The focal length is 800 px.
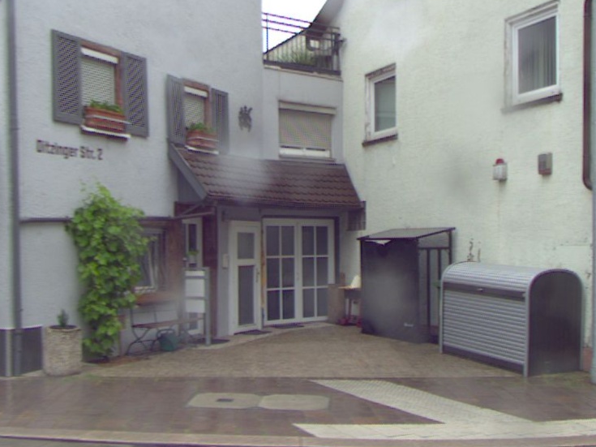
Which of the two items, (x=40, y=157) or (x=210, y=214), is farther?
(x=210, y=214)

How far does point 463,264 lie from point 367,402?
14.4 ft

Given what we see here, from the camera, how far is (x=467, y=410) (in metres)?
8.42

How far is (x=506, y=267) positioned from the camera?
11.8 metres

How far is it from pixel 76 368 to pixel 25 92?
3.60m

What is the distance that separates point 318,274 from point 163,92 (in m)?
5.88

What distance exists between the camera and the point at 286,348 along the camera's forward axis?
502 inches

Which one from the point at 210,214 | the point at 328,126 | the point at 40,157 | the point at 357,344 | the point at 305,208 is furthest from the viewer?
the point at 328,126

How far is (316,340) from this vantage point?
45.0ft

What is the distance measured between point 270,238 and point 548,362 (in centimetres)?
873

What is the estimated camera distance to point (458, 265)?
478 inches

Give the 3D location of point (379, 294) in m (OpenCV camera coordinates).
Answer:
(1.42, 1.21, 14.15)

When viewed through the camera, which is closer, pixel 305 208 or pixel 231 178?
pixel 231 178

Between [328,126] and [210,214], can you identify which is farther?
[328,126]

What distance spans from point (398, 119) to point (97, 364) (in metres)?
7.22

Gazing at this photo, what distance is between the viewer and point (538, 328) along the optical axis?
10791 mm

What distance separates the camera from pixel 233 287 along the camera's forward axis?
14822 millimetres

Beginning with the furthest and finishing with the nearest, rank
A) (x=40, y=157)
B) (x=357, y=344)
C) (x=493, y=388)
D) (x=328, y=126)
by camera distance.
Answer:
1. (x=328, y=126)
2. (x=357, y=344)
3. (x=40, y=157)
4. (x=493, y=388)

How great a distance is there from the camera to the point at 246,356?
38.9ft

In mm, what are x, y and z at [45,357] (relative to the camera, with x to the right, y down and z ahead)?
(-3288, 1669, 10160)

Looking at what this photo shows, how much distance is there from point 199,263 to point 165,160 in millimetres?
2114

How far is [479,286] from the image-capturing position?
11.3 metres

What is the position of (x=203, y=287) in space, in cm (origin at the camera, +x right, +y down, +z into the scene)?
(-158, 102, 1315)
